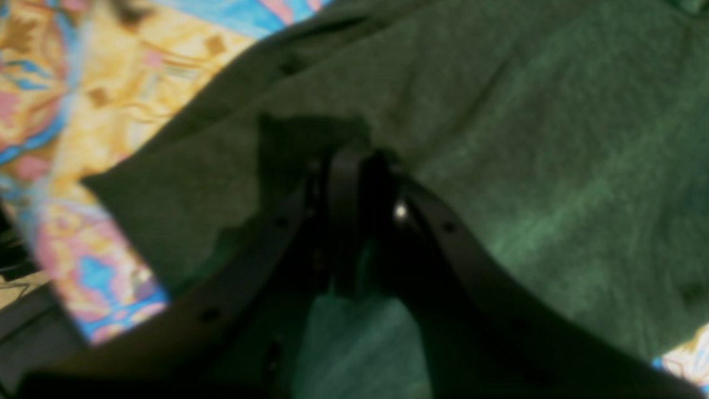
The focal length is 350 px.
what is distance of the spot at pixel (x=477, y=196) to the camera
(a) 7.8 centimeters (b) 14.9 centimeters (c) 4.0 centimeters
(b) 14.9 centimeters

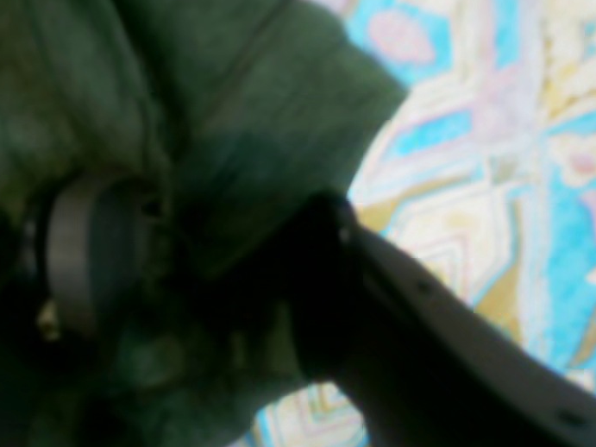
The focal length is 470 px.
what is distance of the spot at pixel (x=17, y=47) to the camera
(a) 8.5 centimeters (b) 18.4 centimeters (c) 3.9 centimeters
(a) 8.5 centimeters

